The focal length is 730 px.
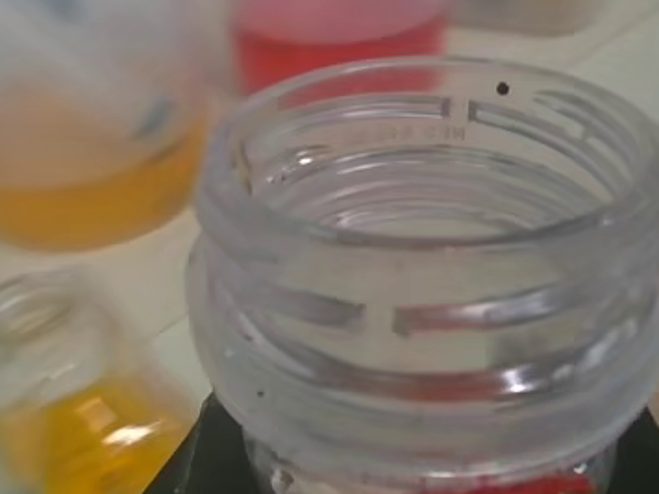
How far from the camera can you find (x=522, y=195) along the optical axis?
0.073m

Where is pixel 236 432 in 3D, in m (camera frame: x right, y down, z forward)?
(-0.009, 0.017, 0.068)

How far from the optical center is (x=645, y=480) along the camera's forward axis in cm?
6.2

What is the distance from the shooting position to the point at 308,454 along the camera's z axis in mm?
59

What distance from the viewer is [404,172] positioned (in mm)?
75

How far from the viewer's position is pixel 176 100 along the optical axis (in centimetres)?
43.5

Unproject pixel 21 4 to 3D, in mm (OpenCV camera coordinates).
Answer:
(-145, -114, 353)

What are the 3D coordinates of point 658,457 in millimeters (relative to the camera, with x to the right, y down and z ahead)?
(30, 19, 65)

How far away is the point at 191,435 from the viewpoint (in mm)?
69

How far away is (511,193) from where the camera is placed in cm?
7.3

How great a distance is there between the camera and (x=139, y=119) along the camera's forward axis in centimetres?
41.6

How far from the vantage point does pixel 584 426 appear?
0.060 metres
